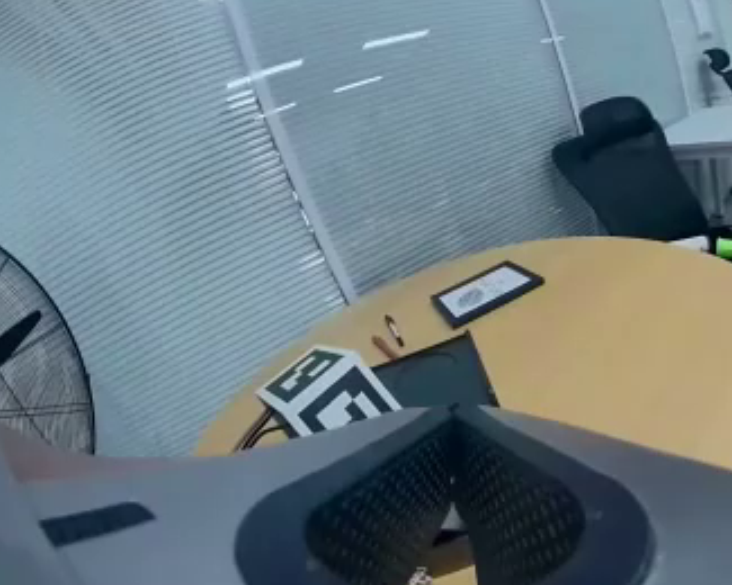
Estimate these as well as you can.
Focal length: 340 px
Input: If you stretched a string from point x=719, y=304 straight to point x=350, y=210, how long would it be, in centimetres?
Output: 86.9 centimetres
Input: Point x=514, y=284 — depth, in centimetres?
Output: 62.6 centimetres
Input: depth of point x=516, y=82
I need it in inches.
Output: 37.3 inches
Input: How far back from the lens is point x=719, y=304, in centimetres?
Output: 31.3 centimetres
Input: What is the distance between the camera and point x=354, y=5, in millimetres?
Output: 787 millimetres
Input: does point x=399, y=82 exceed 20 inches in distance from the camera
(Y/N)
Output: Y
